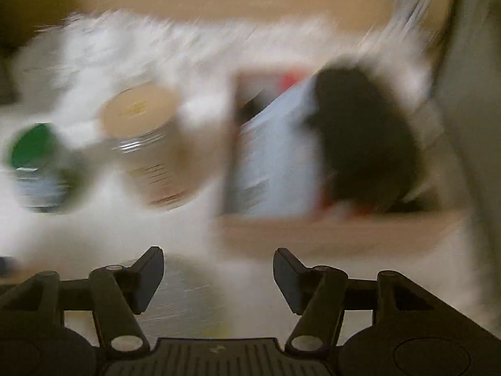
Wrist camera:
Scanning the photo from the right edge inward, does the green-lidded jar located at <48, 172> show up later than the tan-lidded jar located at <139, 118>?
yes
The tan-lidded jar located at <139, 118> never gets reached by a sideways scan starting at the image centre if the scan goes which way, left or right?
right
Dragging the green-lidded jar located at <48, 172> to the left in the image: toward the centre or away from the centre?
away from the centre
